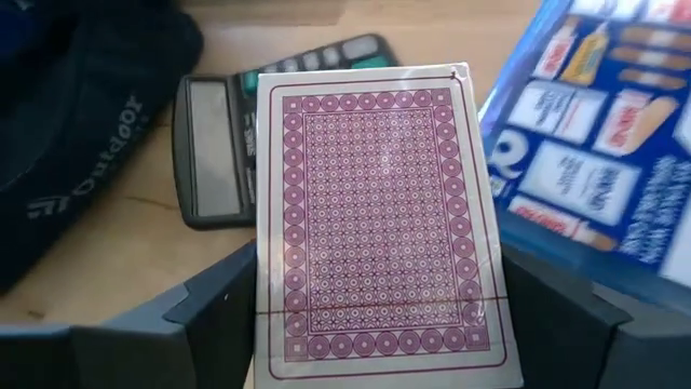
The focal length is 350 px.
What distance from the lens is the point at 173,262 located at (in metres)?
0.229

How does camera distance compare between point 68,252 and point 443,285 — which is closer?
point 443,285

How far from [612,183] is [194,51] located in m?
0.307

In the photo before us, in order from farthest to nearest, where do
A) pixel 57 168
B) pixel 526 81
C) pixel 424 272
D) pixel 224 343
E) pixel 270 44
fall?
pixel 270 44 > pixel 57 168 > pixel 526 81 > pixel 424 272 > pixel 224 343

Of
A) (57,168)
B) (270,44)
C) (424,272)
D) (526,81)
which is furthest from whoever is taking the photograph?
(270,44)

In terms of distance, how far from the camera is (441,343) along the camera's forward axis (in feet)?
0.284

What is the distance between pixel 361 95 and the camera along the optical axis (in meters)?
0.107

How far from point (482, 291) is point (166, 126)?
0.903 feet

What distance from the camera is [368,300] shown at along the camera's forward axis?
8.9 cm

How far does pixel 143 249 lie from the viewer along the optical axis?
241 millimetres

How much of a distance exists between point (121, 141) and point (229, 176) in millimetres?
115

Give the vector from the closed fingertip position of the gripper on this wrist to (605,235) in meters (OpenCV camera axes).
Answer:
(0.083, -0.005, 0.015)

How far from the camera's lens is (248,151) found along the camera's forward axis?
0.208 m

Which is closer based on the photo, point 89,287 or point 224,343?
point 224,343

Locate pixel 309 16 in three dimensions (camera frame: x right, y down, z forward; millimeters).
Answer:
(-28, -145, 281)

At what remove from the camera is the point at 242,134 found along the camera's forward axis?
8.39 inches

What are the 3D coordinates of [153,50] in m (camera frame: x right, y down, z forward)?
(-0.142, -0.109, 0.259)

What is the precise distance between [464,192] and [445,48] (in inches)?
6.50

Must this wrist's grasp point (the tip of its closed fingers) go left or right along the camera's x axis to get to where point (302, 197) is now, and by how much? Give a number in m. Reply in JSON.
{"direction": "left", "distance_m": 0.022}

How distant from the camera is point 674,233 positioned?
0.118m

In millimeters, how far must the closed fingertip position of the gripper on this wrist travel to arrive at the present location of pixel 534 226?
67

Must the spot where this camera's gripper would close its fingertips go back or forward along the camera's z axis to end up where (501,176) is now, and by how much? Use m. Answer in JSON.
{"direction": "forward", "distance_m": 0.035}

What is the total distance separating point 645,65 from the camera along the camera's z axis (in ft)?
0.467

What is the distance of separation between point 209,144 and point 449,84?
15.0 centimetres

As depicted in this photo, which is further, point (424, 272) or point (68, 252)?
point (68, 252)

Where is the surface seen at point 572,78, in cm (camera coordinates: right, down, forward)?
(9.9, -5.1, 15.0)
